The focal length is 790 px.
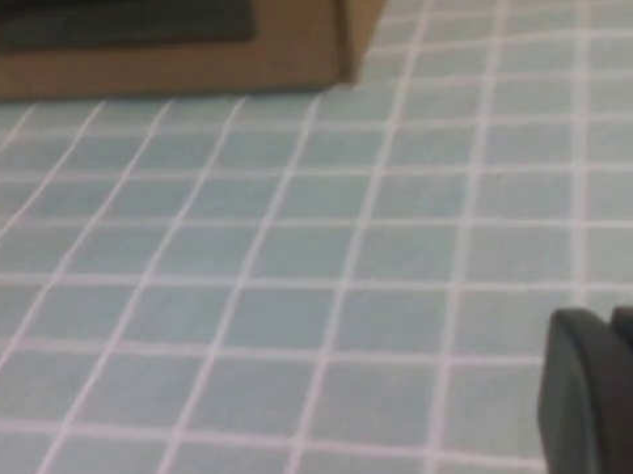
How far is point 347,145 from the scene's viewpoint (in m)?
0.431

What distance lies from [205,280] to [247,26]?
164 mm

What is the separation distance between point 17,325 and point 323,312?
14.2 centimetres

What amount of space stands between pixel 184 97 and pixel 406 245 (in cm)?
20.8

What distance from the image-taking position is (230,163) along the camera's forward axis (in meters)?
0.436

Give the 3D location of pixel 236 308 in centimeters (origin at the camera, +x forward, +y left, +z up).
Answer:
(35.0, 3.5, -3.2)

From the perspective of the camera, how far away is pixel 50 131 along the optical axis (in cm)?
49.5

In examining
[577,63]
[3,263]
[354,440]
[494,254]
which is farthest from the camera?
[577,63]

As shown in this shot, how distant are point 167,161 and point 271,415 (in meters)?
0.194

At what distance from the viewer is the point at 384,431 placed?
29.0 centimetres

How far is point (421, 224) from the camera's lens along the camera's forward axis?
373 mm

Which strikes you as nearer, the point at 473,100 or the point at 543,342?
the point at 543,342

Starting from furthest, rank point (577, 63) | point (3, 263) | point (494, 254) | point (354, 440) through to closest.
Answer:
point (577, 63), point (3, 263), point (494, 254), point (354, 440)

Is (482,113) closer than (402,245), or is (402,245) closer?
(402,245)

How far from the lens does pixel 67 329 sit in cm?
35.7

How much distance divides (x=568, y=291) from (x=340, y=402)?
105 millimetres

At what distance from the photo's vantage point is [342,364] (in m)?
0.316

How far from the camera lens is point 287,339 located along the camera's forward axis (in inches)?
13.02

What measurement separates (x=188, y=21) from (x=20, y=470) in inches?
10.49

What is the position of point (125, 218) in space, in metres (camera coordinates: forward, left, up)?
(0.414, 0.100, 0.010)

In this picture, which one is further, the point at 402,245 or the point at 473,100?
the point at 473,100

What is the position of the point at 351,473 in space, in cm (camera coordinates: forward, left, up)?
(27.9, -1.2, -8.2)

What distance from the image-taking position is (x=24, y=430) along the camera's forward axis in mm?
317
